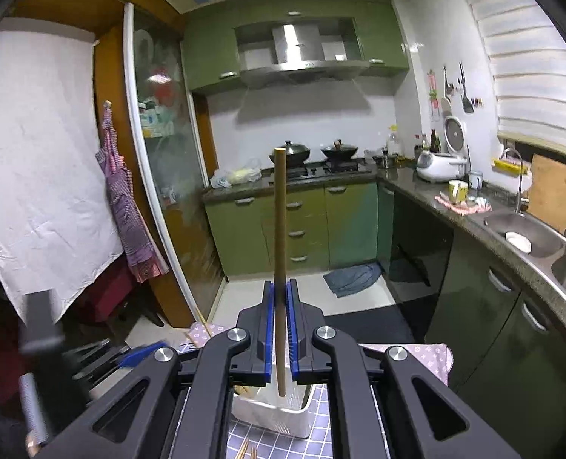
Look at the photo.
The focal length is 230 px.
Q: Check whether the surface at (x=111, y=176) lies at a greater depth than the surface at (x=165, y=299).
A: no
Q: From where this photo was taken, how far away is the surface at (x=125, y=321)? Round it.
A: 143 centimetres
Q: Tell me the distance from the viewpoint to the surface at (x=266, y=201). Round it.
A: 163 centimetres
